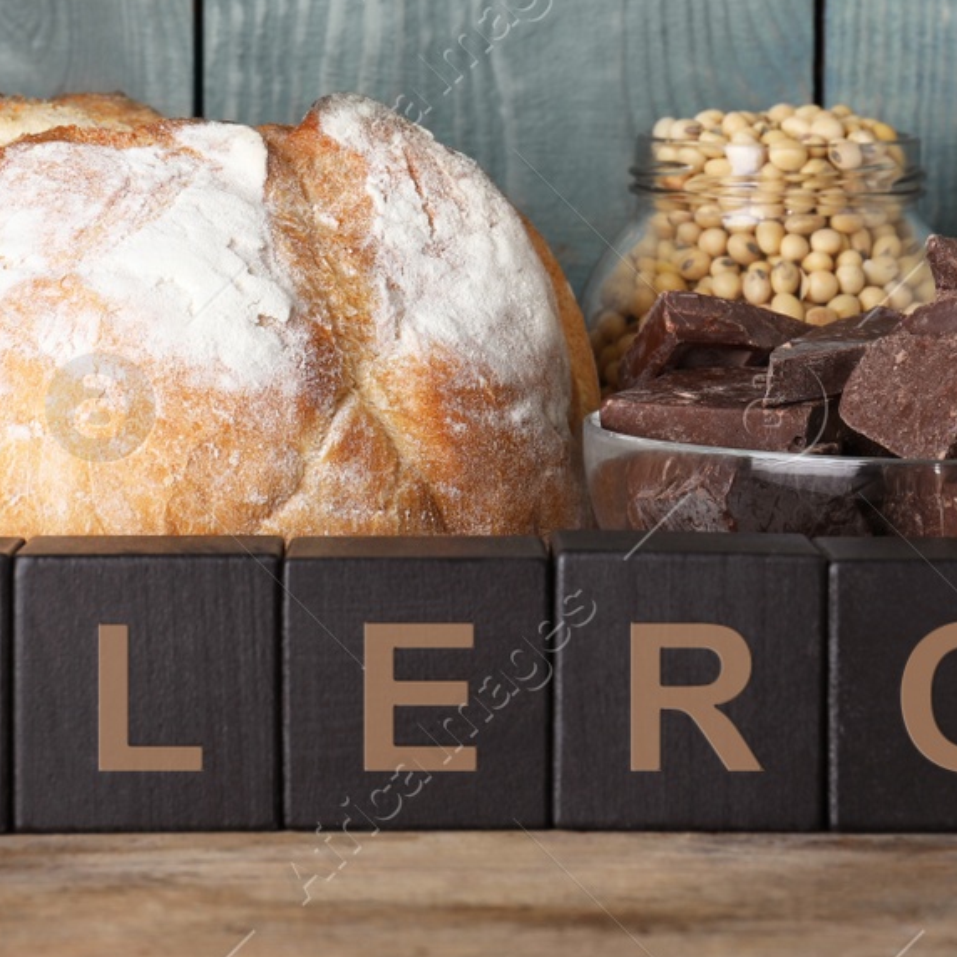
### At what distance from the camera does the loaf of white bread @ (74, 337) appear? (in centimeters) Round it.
61 cm

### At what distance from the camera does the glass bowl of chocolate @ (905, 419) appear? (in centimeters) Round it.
57 cm

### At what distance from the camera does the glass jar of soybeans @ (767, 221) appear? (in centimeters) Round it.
70 cm

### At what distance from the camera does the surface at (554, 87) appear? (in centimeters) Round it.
77 cm

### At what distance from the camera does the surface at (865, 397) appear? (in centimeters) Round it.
58 cm

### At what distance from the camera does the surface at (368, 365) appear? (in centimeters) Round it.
63 cm

